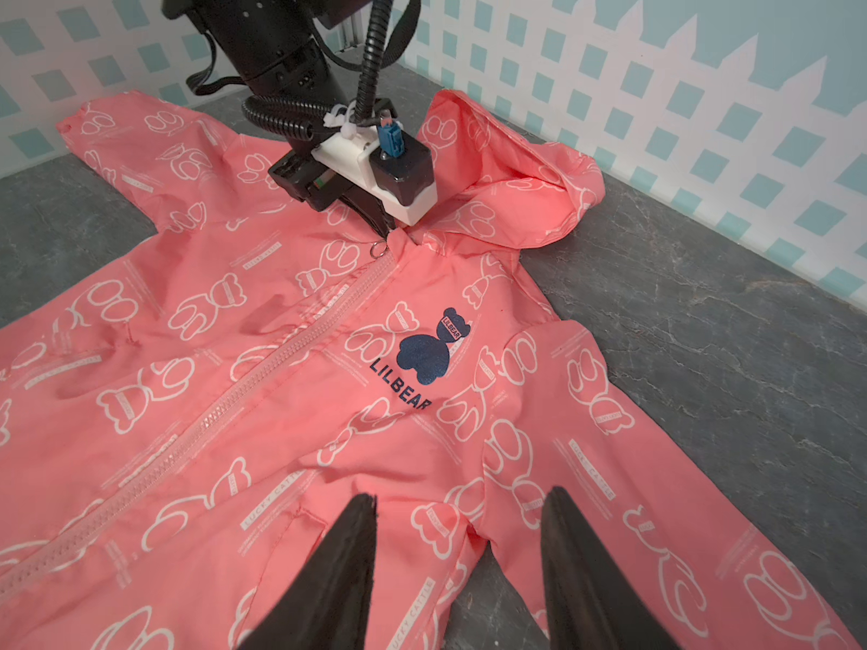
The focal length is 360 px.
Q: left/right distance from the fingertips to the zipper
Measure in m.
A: 0.254 meters to the left
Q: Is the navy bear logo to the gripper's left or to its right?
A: Left
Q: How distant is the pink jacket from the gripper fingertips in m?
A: 0.249 meters
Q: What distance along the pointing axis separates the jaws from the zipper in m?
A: 0.065 meters
